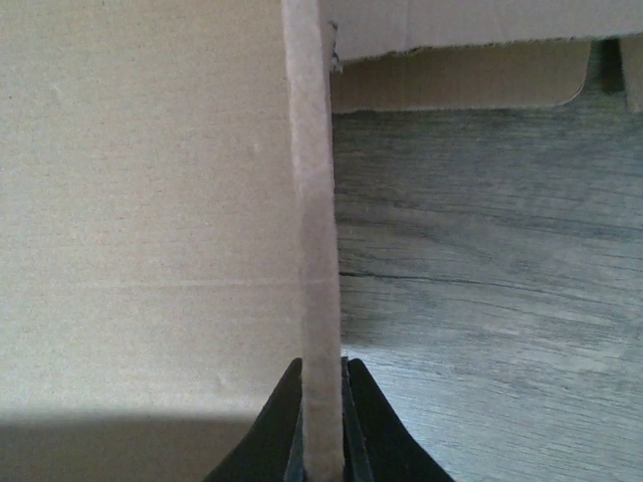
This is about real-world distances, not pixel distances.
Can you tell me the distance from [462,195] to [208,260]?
0.356 ft

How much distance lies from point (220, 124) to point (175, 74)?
0.080 feet

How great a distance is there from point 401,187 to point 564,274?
75mm

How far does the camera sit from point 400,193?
172 mm

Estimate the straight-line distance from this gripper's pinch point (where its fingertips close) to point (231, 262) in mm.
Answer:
48

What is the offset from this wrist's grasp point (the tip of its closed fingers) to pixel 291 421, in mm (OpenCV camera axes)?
(-6, -4, -30)

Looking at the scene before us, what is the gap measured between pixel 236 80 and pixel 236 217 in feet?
0.140

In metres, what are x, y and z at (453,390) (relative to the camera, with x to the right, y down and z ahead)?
(0.058, 0.065, 0.169)

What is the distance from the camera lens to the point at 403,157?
0.562ft

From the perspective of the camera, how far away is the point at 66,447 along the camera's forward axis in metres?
0.128

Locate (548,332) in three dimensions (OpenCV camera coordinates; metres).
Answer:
(0.095, 0.038, 0.161)

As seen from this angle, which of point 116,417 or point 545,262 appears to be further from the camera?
point 545,262

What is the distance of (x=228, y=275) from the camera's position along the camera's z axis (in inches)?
4.78

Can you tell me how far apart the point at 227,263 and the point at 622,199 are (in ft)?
0.506

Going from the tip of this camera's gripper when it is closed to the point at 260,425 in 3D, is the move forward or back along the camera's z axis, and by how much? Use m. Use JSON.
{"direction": "back", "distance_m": 0.032}

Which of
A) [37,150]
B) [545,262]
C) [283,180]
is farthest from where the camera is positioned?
[545,262]

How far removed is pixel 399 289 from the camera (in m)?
0.173

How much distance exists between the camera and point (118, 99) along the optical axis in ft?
0.429

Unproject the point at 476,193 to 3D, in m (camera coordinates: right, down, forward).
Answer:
(0.066, -0.020, 0.165)

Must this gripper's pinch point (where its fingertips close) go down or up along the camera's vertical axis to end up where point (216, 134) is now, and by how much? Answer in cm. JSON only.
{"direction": "up", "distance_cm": 6.8}

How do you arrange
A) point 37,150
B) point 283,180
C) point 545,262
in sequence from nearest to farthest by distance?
point 283,180 < point 37,150 < point 545,262

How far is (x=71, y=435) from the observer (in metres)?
0.128

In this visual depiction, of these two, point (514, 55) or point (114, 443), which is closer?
point (114, 443)

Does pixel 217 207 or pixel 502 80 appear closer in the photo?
pixel 217 207

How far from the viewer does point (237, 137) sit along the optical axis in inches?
4.79

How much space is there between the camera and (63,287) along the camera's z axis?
13.2 cm

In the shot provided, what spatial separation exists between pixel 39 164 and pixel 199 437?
10.9cm
